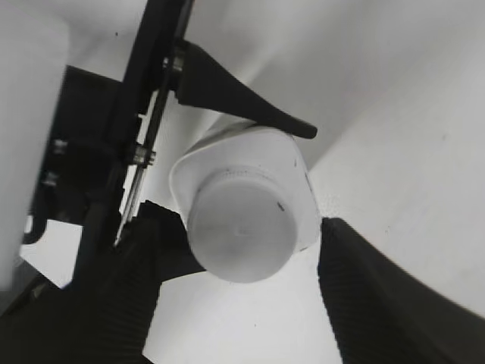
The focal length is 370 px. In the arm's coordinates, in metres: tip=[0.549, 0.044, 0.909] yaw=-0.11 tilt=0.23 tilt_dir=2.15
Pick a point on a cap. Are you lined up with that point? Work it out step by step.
Cap: at (240, 227)
Where the gripper would land: (243, 237)
Gap right in the image ≈ -0.001 m
Gap up in the image ≈ 0.003 m
Image right, in the arm's axes = (cos(yaw), sin(yaw)) = (cos(-0.11), sin(-0.11)) = (0.994, -0.110)
Image up, in the arm's axes = (-sin(yaw), cos(yaw)) = (0.110, 0.994)
Move = gap right * image right + gap up * image up = -0.001 * (0.994, -0.110) + 0.003 * (0.110, 0.994) = (-0.001, 0.003) m
Target = tip + move = (0.549, 0.044) + (-0.001, 0.003) = (0.548, 0.047) m
Distance to move = sqrt((-0.001)^2 + 0.003^2) = 0.003 m
Lined up (within 0.02 m)? 0.003 < 0.02, so yes
